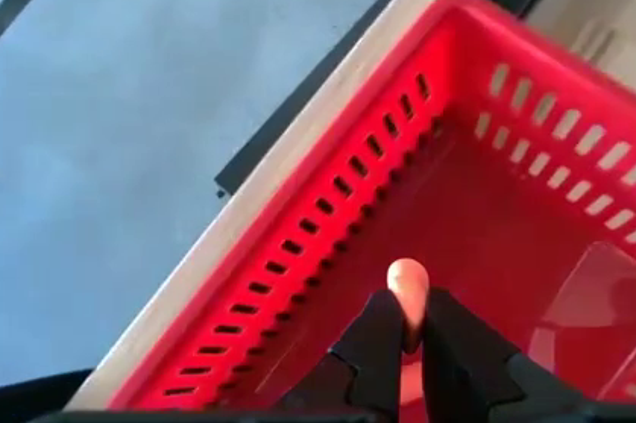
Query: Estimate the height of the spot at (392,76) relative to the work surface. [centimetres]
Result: around 5 centimetres
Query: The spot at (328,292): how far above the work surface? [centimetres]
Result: around 0 centimetres
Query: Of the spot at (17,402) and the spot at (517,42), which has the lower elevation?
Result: the spot at (17,402)
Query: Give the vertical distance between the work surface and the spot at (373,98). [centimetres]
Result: around 5 centimetres
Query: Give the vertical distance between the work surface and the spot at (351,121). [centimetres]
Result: around 5 centimetres
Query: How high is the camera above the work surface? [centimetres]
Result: around 17 centimetres
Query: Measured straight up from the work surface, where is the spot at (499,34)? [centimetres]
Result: around 5 centimetres
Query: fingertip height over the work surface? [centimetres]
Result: around 5 centimetres
